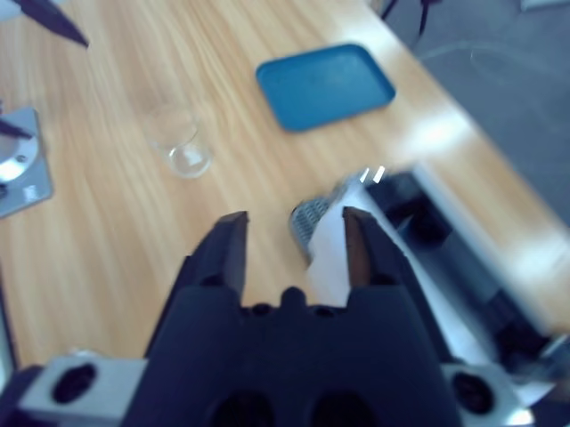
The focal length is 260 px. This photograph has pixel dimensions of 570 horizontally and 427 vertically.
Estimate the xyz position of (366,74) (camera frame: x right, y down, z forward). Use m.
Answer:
(0.146, -0.300, 0.520)

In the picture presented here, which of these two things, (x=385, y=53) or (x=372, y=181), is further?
(x=385, y=53)

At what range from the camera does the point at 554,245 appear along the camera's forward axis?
0.420m

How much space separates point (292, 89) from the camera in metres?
0.495

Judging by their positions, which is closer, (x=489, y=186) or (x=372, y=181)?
(x=372, y=181)

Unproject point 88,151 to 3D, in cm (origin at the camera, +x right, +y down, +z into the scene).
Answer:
(-33.1, -12.1, 42.5)

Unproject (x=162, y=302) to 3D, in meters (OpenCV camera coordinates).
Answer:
(-0.174, 0.102, 0.355)

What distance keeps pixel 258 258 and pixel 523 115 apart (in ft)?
6.489

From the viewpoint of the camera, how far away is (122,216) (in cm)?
39.2

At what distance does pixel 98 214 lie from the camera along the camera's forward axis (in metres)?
0.391

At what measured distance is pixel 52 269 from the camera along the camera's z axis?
1.183 feet

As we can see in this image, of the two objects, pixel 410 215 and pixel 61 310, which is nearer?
pixel 410 215

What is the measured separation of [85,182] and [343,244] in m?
0.421

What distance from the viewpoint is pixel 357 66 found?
0.526 meters

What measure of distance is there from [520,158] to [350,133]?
4.945 ft

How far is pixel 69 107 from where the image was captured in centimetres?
45.2

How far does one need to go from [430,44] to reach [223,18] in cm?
174.2

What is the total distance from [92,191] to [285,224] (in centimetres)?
30.0

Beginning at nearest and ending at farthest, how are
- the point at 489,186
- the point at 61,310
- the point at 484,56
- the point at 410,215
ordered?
the point at 410,215, the point at 61,310, the point at 489,186, the point at 484,56

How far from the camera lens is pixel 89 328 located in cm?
33.8

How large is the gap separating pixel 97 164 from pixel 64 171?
5.0cm

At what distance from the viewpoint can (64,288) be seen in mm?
353

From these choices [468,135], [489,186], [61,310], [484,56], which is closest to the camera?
[61,310]
